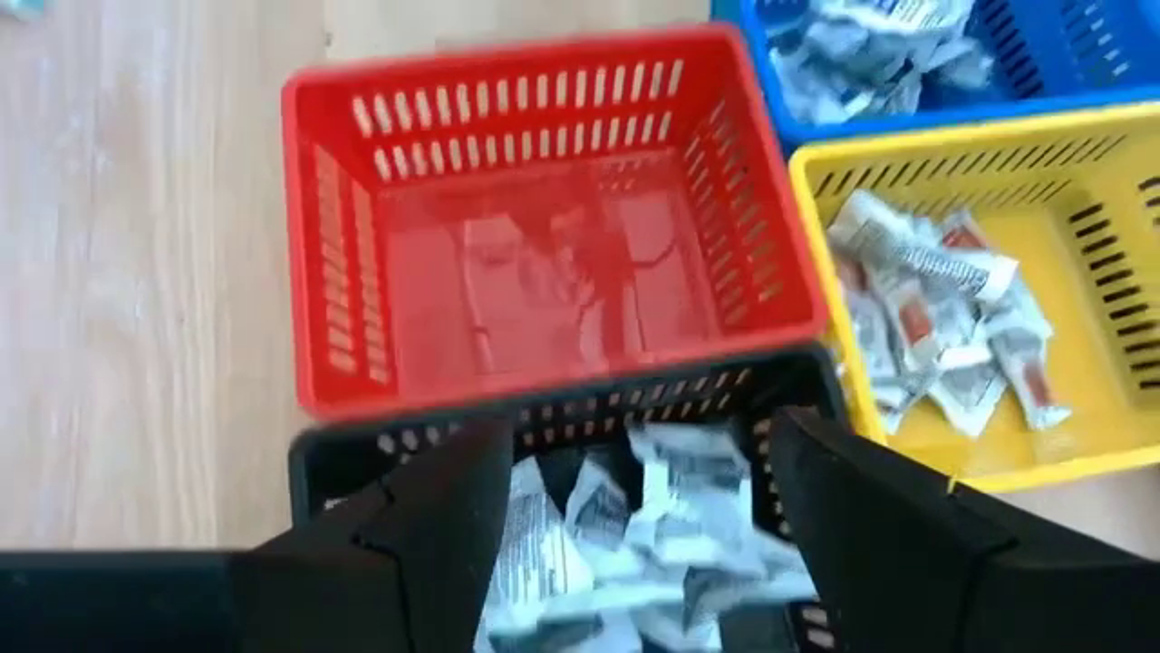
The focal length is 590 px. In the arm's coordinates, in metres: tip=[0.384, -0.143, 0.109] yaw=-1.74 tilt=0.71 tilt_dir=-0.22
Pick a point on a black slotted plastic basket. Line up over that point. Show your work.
Black slotted plastic basket: at (734, 389)
Going straight down, the gripper lands at: (601, 480)
Offset right in the image ≈ 0.042 m
Offset up in the image ≈ 0.027 m
Image right, in the arm's axes = (cos(yaw), sin(yaw)) = (cos(-1.74), sin(-1.74)) = (-0.168, -0.986)
Image up, in the arm's axes = (-sin(yaw), cos(yaw)) = (0.986, -0.168)
Move = offset right * image right + offset up * image up = 0.042 * (-0.168, -0.986) + 0.027 * (0.986, -0.168) = (0.020, -0.046) m
Target = tip + move = (0.384, -0.143) + (0.020, -0.046) = (0.404, -0.189) m
Length of the move = sqrt(0.020^2 + (-0.046)^2) = 0.050 m
Already lined up (within 0.02 m)? 0.050 >= 0.02, so no
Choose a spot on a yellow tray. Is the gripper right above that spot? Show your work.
Yellow tray: at (1053, 175)
Going straight down, the gripper lands at: (601, 480)
Offset right in the image ≈ 0.175 m
Offset up in the image ≈ 0.114 m
Image right, in the arm's axes = (cos(yaw), sin(yaw)) = (cos(-1.74), sin(-1.74)) = (-0.168, -0.986)
Image up, in the arm's axes = (-sin(yaw), cos(yaw)) = (0.986, -0.168)
Move = offset right * image right + offset up * image up = 0.175 * (-0.168, -0.986) + 0.114 * (0.986, -0.168) = (0.083, -0.192) m
Target = tip + move = (0.384, -0.143) + (0.083, -0.192) = (0.467, -0.335) m
Length of the move = sqrt(0.083^2 + (-0.192)^2) = 0.209 m
Lined up (within 0.02 m)? 0.209 >= 0.02, so no
